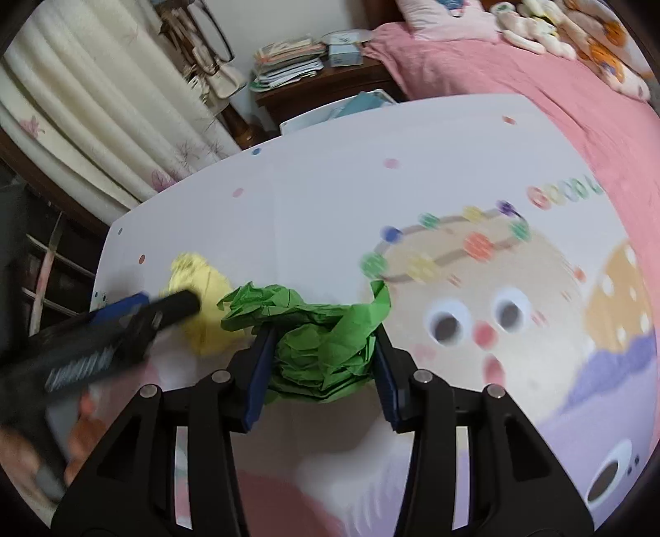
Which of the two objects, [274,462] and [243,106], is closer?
[274,462]

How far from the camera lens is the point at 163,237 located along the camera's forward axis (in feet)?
0.860

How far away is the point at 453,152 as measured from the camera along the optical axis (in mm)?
195

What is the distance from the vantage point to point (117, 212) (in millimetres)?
430

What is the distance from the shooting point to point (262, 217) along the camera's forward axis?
22.3 cm

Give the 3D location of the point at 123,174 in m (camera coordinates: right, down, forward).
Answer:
(-0.418, -0.179, 0.383)

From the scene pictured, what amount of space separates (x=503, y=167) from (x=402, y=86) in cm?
67.1

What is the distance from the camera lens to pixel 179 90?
0.484m

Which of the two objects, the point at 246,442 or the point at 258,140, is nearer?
the point at 246,442

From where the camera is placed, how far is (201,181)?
283mm

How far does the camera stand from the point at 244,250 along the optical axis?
0.701 feet

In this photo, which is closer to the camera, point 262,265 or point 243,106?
point 262,265

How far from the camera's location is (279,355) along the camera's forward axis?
4.18 inches

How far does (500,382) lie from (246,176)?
0.292 m

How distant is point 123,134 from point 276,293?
545 mm

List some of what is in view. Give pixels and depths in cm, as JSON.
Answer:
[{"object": "green wad", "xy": [318, 343], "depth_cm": 10.2}]

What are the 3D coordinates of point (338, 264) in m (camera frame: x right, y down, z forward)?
(0.010, 0.003, 0.183)

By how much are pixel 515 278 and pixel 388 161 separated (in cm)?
14.4
